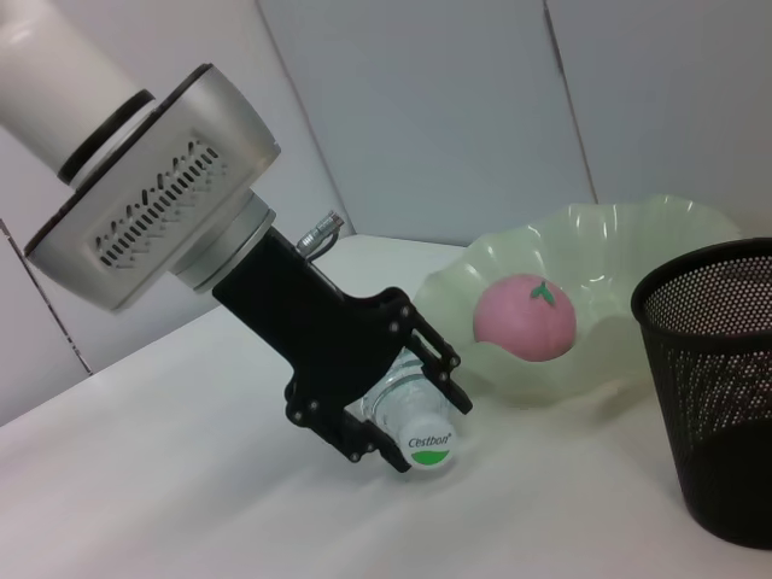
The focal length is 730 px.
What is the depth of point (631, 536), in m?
0.332
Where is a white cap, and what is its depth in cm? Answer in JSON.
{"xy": [430, 445], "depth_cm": 39.6}
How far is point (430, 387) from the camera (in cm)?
42.1
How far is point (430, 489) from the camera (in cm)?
41.2
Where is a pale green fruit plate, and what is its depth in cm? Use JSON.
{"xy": [651, 241], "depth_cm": 52.2}
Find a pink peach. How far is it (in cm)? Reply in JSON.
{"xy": [524, 315], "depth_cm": 45.8}
